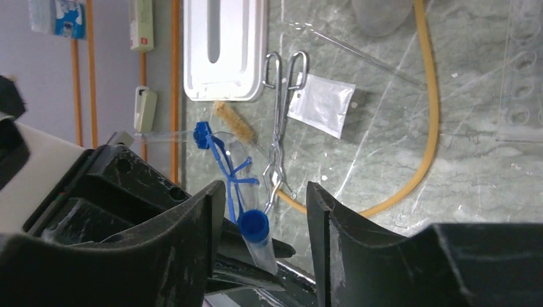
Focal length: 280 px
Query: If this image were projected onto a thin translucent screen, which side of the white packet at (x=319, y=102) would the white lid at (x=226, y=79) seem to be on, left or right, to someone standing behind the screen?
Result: Right.
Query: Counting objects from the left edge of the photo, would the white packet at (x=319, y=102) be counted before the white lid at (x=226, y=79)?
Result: No.
